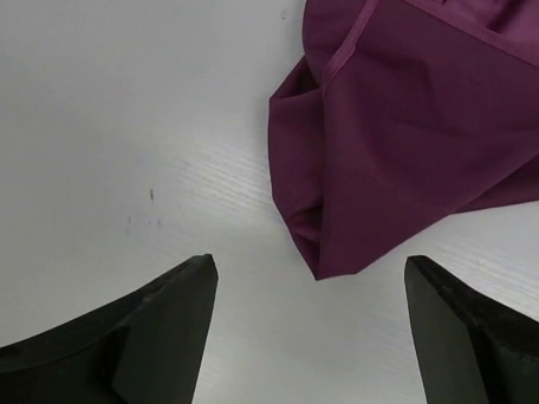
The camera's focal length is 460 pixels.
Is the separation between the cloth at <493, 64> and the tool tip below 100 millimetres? No
